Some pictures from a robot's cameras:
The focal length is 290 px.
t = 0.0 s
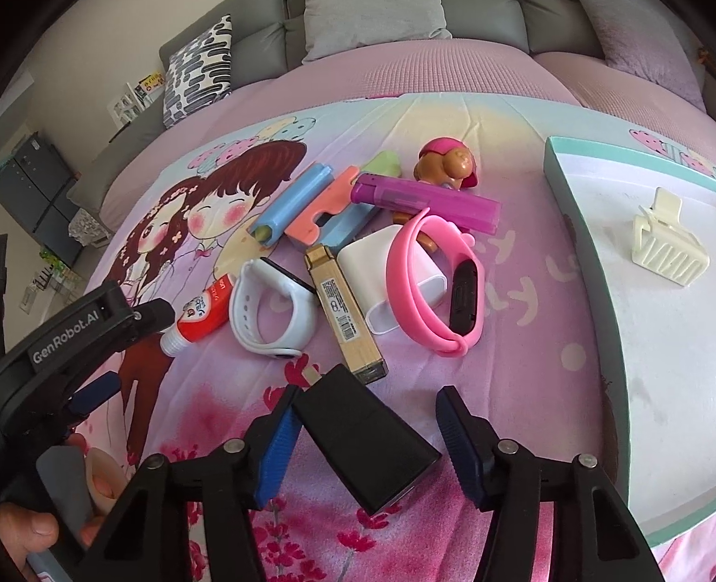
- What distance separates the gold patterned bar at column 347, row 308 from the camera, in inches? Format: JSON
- {"value_in": 5.2}
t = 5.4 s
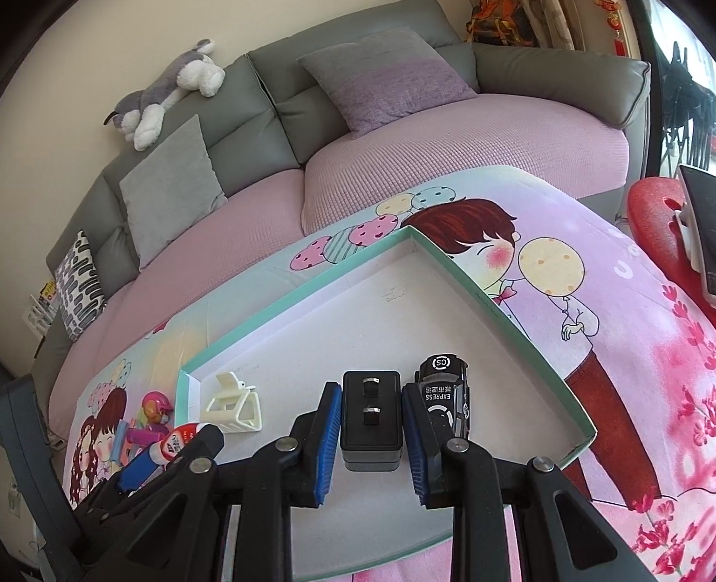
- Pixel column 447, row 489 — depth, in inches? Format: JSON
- {"value_in": 2.4}
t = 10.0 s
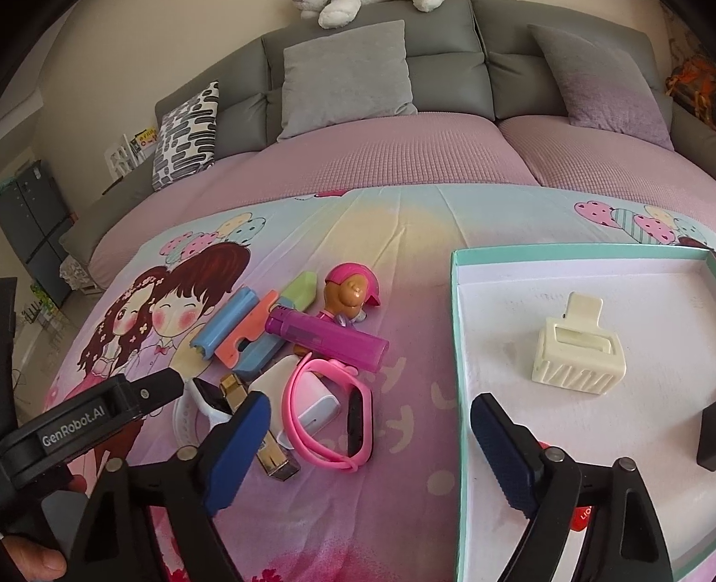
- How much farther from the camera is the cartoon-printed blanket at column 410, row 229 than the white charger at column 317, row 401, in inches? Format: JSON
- {"value_in": 4.6}
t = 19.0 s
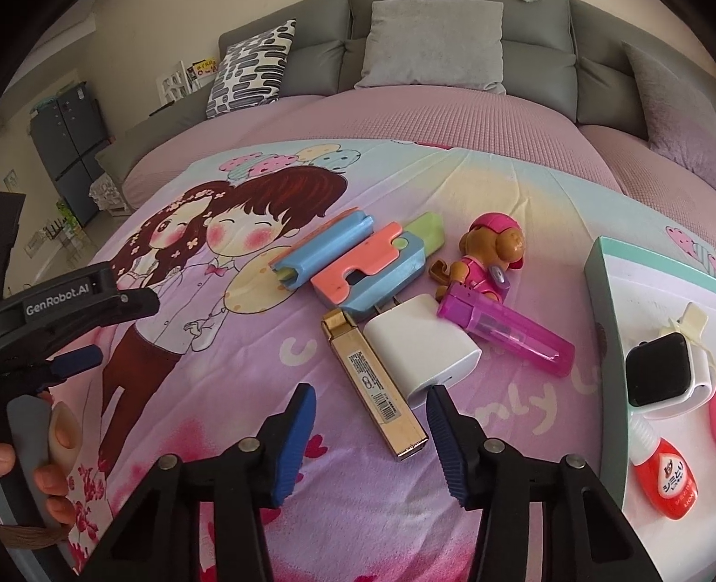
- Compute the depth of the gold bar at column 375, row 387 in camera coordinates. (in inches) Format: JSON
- {"value_in": 4.7}
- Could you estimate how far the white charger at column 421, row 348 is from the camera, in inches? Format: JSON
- {"value_in": 4.8}
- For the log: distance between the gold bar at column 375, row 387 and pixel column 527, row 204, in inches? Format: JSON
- {"value_in": 8.1}
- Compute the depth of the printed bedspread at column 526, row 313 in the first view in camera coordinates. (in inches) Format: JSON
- {"value_in": 4.9}
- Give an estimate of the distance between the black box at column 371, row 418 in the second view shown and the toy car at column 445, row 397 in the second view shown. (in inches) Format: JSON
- {"value_in": 2.4}
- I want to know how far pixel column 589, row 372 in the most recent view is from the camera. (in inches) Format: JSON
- {"value_in": 4.5}
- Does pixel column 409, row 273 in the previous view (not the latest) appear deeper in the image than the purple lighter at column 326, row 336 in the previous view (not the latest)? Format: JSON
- {"value": true}
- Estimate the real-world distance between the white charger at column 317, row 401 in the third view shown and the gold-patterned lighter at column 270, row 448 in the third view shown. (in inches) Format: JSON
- {"value_in": 1.5}
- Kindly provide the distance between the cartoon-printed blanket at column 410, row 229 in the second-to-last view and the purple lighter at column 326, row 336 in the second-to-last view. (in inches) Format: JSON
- {"value_in": 5.8}
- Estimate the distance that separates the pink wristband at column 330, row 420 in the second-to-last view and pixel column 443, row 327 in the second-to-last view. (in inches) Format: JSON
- {"value_in": 3.7}
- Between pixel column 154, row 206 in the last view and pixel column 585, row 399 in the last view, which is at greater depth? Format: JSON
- {"value": "pixel column 154, row 206 in the last view"}
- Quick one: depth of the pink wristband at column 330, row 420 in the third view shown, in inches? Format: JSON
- {"value_in": 6.2}
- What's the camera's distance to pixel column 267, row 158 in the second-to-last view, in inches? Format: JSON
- {"value_in": 25.1}
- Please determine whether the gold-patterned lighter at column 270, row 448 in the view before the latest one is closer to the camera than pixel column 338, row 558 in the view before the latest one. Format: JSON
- {"value": false}
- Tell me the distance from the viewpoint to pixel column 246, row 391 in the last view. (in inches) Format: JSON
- {"value_in": 5.6}
